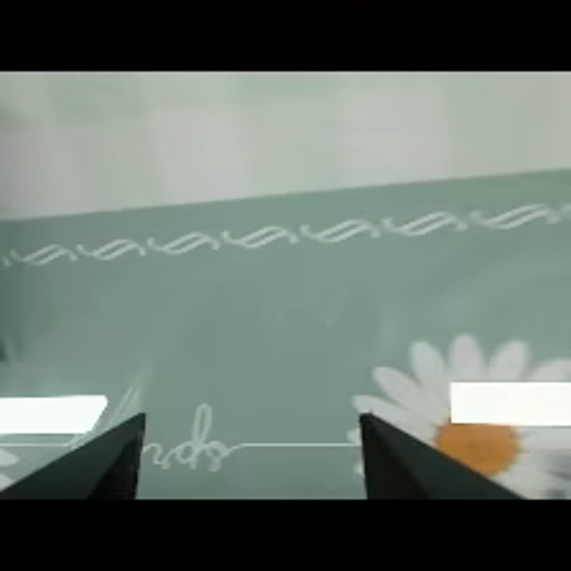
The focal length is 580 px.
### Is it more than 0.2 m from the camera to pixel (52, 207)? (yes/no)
Yes.

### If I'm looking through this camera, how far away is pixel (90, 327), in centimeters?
Approx. 29.2 cm.

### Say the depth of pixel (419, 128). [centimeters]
Approx. 23.3 cm.

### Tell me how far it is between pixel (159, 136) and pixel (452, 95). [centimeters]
Approx. 11.9 cm.

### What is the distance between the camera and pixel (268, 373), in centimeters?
Approx. 28.5 cm.

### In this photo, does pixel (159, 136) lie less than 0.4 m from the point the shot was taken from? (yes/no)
Yes.

